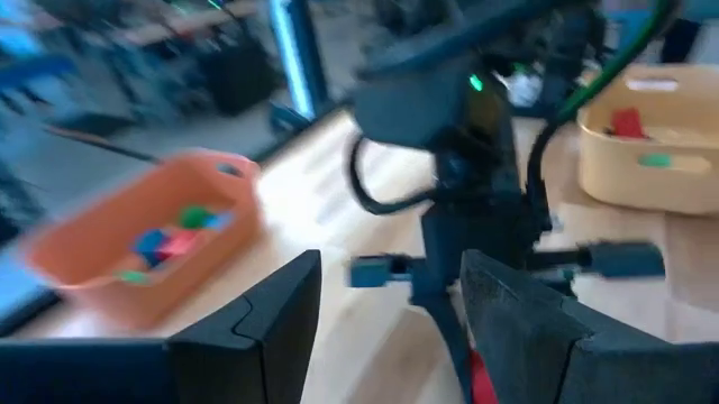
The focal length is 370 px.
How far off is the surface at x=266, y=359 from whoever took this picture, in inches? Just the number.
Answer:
2.4
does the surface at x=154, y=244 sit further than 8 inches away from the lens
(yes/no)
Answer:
Yes
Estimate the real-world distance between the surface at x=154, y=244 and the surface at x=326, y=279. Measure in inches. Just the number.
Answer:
7.6
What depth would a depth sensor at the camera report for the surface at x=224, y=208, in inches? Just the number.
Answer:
18.1
